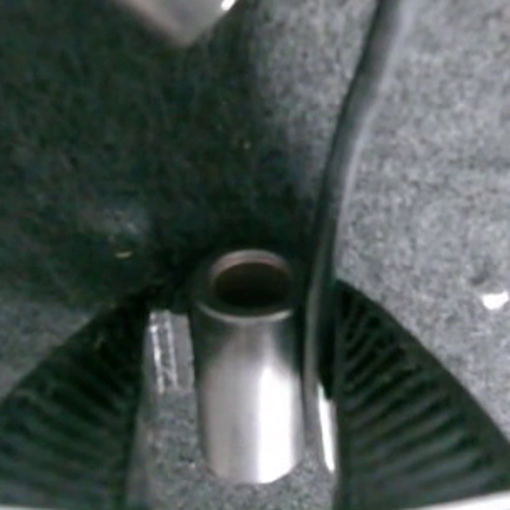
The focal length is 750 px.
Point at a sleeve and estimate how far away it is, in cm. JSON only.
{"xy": [247, 369], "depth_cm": 11.8}
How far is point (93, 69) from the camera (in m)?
0.130
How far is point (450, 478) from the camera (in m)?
0.086
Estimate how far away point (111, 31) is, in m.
0.126
